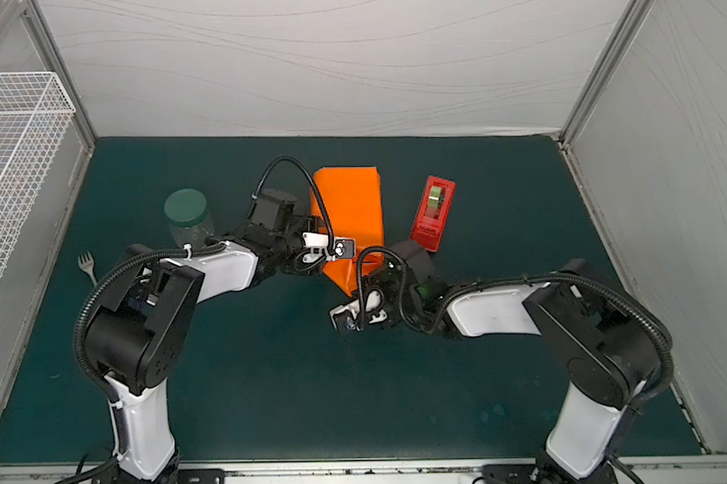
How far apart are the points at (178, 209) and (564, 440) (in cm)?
72.0
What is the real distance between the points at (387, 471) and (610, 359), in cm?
43.8
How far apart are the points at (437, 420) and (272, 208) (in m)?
0.441
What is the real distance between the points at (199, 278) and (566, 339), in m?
0.378
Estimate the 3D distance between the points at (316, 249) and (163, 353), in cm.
37.8
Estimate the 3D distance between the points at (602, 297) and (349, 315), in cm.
40.5
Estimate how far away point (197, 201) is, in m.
0.983
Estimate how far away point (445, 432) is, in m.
0.821
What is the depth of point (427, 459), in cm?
78.6
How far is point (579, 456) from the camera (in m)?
0.619
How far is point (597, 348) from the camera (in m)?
0.497
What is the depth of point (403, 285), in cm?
76.5
